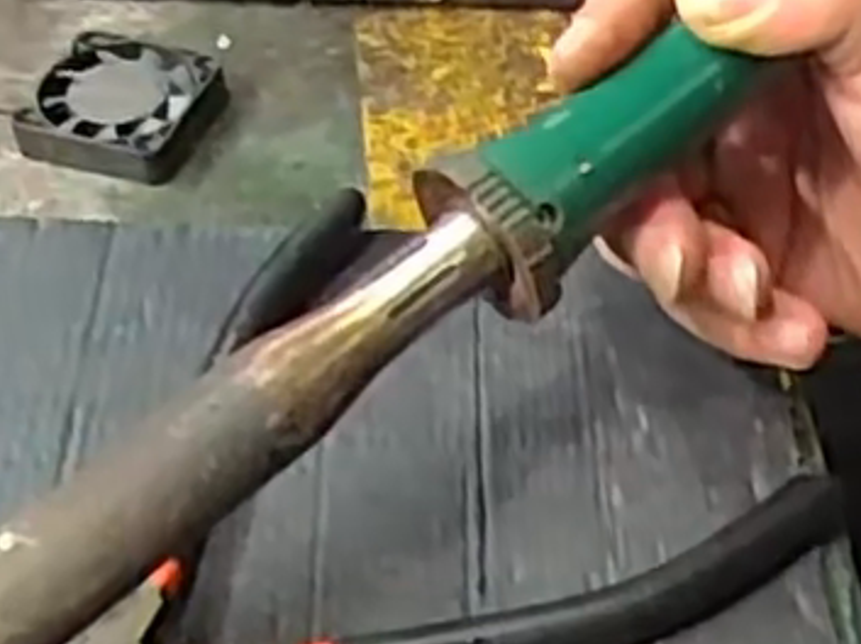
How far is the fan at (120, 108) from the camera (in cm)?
37.8
